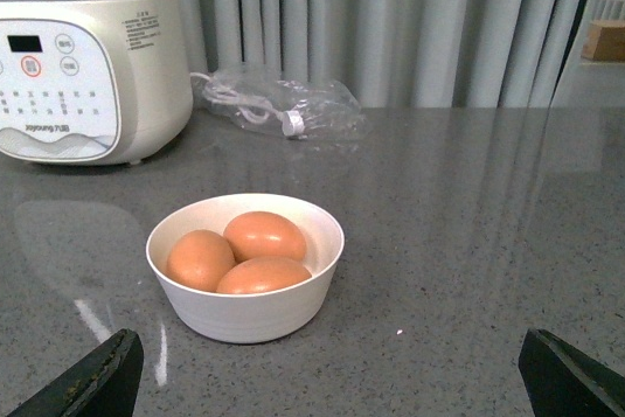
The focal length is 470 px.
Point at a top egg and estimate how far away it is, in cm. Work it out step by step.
Location: (256, 233)
Endpoints: (223, 236), (304, 236)
Span in the image = 304 - 223 = 81 px
True span ≈ 5.3 cm
Distance = focal length × true span / span in the image = 470 × 5.3 / 81 = 30.8 cm
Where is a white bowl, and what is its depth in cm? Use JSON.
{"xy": [238, 319], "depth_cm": 24.5}
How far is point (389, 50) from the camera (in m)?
0.674
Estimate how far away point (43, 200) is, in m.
0.439
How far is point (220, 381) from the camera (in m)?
0.244
